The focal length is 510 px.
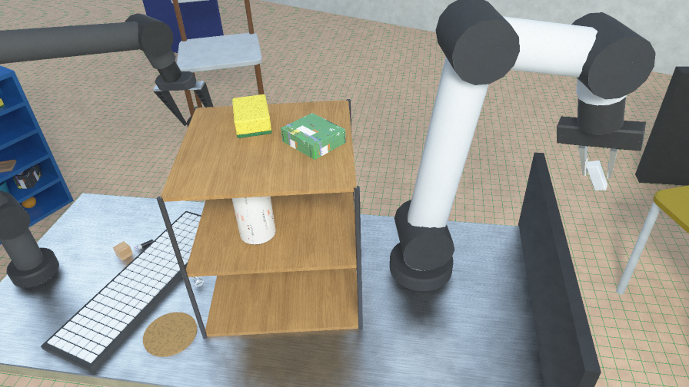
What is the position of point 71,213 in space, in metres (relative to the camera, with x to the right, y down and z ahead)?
(-0.696, 0.052, 1.305)

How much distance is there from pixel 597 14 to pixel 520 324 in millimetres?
566

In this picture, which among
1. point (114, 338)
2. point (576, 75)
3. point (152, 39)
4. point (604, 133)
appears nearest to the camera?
point (576, 75)

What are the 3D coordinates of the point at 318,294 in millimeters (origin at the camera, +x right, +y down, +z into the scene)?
(-53, 207, 1050)

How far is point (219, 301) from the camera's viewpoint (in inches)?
41.17

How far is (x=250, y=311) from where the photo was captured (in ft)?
3.353

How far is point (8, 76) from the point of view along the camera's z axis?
208.6 cm

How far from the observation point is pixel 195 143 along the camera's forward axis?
2.960ft

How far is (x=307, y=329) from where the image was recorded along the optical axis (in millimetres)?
983

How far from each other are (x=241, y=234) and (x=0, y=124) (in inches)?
76.32

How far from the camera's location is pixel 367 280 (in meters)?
1.086

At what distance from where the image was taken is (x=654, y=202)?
165.7 cm

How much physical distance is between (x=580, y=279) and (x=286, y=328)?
143.1cm

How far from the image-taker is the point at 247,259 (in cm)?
90.3

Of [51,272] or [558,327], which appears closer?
[558,327]

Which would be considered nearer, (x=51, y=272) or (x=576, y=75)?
(x=576, y=75)

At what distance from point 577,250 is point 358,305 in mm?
1495

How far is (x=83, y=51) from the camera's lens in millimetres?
998

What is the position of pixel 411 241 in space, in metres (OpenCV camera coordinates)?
(0.127, 0.092, 0.979)

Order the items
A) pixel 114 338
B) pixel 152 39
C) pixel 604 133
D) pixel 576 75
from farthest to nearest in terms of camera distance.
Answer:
pixel 152 39 → pixel 114 338 → pixel 604 133 → pixel 576 75

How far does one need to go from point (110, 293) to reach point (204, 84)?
0.506 meters

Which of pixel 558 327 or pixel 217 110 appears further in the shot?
pixel 217 110

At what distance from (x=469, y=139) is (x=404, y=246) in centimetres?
25.0
